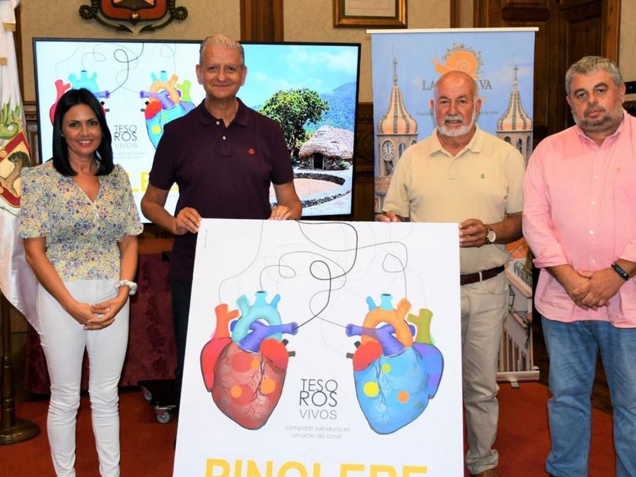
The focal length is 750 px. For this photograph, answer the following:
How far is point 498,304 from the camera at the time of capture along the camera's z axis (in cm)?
276

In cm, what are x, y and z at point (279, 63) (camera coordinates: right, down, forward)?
(-25, -114, 491)

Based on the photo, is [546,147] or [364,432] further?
[546,147]

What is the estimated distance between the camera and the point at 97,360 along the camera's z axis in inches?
104

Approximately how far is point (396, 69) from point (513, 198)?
1.56m

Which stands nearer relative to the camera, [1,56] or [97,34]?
[1,56]

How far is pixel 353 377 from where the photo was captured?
7.09 ft

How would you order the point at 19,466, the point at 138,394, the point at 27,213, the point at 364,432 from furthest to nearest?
the point at 138,394
the point at 19,466
the point at 27,213
the point at 364,432

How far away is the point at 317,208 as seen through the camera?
16.7ft

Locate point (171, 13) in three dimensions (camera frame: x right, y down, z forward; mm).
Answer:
(-1026, -1572, 5248)

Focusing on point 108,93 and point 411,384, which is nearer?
point 411,384

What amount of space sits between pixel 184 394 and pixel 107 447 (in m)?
0.72

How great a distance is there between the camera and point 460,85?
106 inches

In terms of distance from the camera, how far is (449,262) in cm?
226

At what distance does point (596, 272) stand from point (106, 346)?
5.51ft

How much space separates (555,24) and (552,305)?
397cm

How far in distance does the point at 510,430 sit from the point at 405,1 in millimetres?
3387

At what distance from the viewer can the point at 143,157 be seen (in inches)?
185

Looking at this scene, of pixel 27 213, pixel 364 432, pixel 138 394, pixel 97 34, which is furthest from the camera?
pixel 97 34

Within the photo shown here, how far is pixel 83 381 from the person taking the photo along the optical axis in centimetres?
414

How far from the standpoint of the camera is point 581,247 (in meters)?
2.47

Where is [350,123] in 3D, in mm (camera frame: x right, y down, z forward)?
(222, -780, 5079)

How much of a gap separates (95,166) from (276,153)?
0.66 meters
